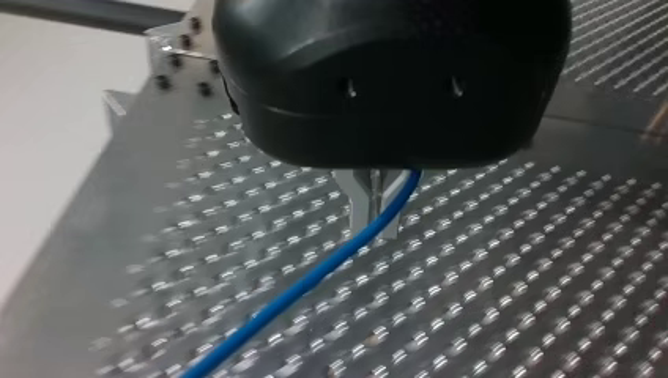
Input: If you stretched a string from point column 141, row 273 straight to point column 107, row 114, how long would it be?
Output: ~15.5 cm.
Input: Say the depth of point column 48, row 203.
Output: ~27.1 cm.
Input: Looking at this photo, what's the depth of point column 224, row 188?
Output: ~28.5 cm.
Input: point column 618, row 139 further than 60 cm from cam
Output: No.
Input: In this picture, how far from the camera is point column 87, row 60?
Output: ~38.3 cm.
